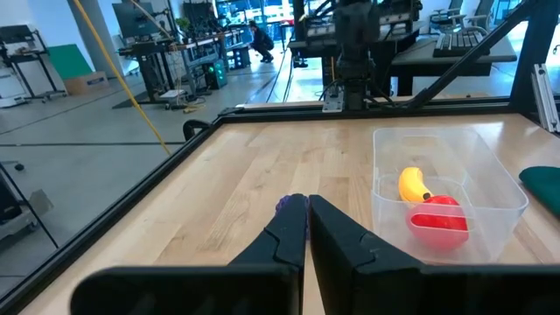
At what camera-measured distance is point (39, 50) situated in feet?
16.971

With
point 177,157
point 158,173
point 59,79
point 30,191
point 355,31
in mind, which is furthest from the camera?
point 59,79

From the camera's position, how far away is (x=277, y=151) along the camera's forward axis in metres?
0.599

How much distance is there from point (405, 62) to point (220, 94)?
156.36 inches

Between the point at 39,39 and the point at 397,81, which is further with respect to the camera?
the point at 39,39

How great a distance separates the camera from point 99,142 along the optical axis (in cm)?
333.9

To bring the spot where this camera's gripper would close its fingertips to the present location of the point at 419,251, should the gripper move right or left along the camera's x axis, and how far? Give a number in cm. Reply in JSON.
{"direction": "right", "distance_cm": 14.0}

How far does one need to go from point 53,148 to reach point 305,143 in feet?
12.698

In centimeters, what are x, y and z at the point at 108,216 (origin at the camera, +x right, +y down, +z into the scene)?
(-26.3, 8.5, 42.6)

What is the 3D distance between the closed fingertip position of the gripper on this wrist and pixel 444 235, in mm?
240

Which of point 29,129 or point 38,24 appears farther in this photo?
point 38,24

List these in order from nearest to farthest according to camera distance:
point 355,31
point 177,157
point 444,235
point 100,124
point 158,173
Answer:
point 444,235 → point 355,31 → point 158,173 → point 177,157 → point 100,124

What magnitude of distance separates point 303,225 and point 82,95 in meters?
7.235

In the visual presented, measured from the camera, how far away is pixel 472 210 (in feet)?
0.856

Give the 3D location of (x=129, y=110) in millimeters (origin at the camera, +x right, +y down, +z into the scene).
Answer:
(-2453, -797, 4532)

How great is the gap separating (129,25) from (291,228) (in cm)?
451.0

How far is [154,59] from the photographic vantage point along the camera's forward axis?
4.425 m

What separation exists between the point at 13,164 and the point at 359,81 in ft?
12.578

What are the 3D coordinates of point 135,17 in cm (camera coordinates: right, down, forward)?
(-193.5, -188.3, 368.9)

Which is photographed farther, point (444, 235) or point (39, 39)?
point (39, 39)

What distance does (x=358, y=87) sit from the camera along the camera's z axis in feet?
2.266

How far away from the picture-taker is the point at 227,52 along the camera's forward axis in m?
5.328

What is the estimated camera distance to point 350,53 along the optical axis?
2.053ft

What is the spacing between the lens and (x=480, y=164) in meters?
0.369

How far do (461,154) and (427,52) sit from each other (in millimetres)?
786

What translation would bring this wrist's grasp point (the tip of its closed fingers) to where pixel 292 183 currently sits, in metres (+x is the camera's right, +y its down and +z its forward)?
(0.007, 0.020, 0.372)

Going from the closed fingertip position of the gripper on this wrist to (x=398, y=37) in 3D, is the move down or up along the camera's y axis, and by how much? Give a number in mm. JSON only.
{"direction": "up", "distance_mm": 237}
